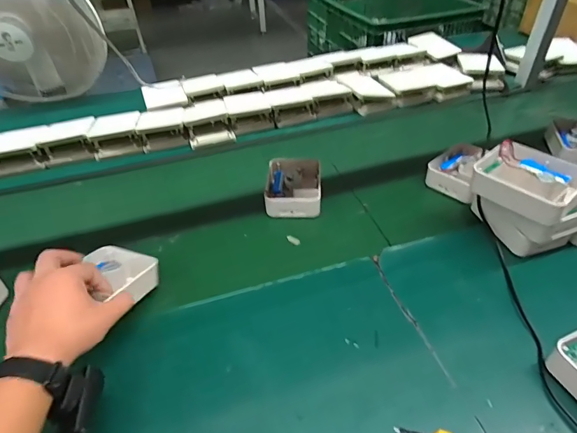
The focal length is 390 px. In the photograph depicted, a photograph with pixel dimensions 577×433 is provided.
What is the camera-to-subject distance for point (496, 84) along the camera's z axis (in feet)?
3.408

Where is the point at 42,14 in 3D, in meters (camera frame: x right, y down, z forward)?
(-0.605, -0.497, 0.965)

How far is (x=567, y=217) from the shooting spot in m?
0.545

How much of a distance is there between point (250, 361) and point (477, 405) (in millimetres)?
267

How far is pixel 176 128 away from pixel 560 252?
75.9 cm

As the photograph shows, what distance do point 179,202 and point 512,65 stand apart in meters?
0.981

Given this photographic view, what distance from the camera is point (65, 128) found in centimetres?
89.5

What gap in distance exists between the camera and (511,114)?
1.129 metres

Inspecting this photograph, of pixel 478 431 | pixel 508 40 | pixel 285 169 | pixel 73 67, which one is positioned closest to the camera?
pixel 478 431

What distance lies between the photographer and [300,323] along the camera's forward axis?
0.523 m

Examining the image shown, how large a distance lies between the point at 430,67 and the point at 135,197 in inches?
33.46

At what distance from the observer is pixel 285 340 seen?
0.508m

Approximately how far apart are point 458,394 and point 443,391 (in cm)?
1.7

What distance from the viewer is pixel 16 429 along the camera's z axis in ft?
1.020

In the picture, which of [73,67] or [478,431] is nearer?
[478,431]

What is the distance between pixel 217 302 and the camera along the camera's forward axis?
1.751 ft

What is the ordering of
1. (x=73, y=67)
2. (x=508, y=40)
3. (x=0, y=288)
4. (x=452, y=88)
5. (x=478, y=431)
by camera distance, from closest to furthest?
(x=478, y=431) → (x=0, y=288) → (x=452, y=88) → (x=73, y=67) → (x=508, y=40)

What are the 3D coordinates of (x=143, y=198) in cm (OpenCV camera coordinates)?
(-31.4, -3.8, 84.9)

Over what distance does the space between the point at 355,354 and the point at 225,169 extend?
53.3 cm

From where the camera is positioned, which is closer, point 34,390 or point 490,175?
point 34,390

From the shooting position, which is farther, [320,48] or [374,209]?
[320,48]

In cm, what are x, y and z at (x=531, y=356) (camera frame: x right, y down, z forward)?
(29.8, 17.1, 48.0)

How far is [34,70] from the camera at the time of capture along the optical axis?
112.1cm
